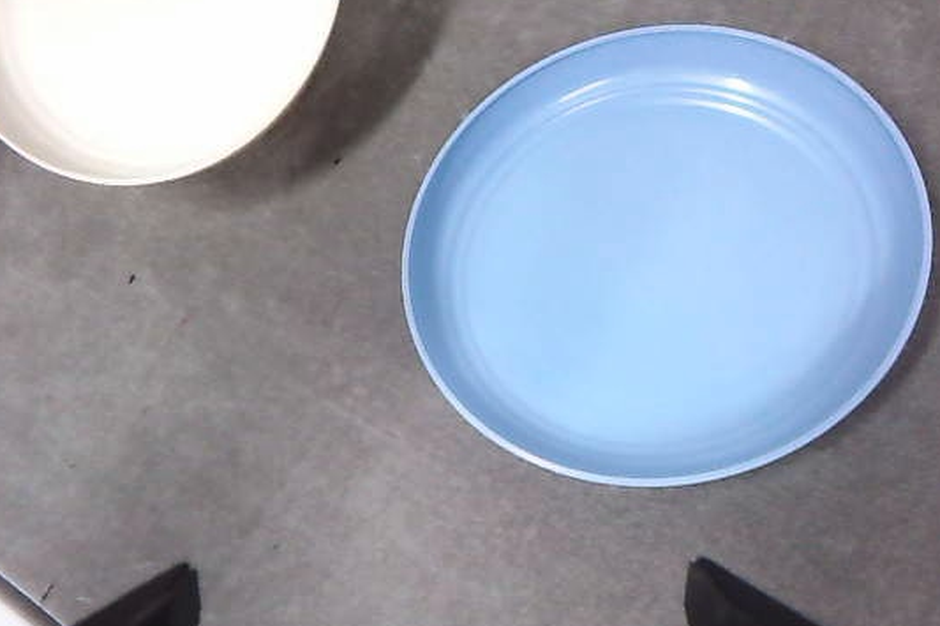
To pick up the blue plate located at <667, 247>, how wide is it across, in inches? A rough figure will do.
Answer: 8
Please report the distance between the lens and the blue plate located at <667, 247>. Use inches. A rough figure will do.
Answer: 13
